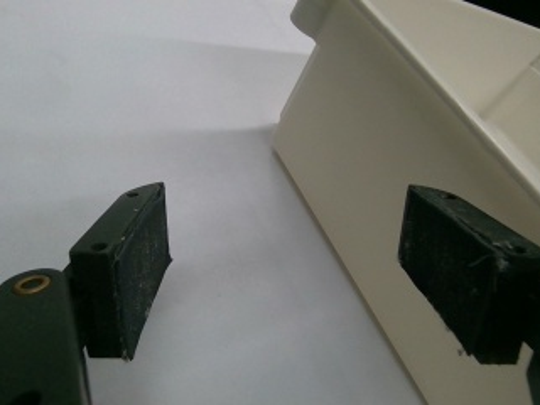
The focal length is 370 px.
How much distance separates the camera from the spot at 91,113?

The depth is 156 mm.

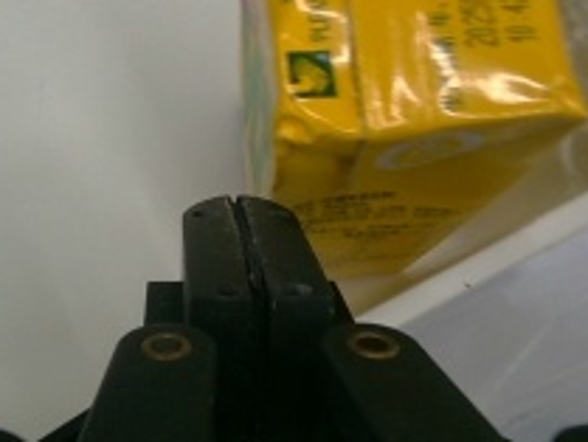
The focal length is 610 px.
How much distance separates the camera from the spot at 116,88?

The depth is 195 mm.

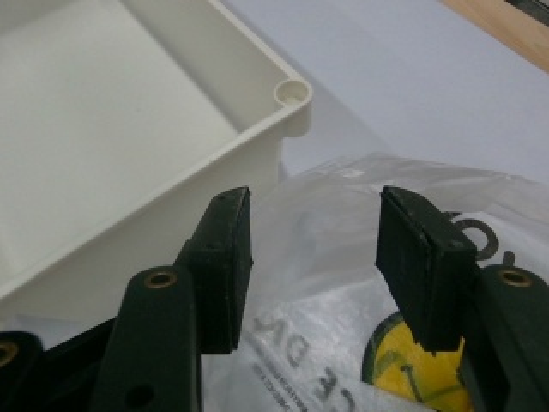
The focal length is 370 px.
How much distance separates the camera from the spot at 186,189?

The depth is 175 mm.

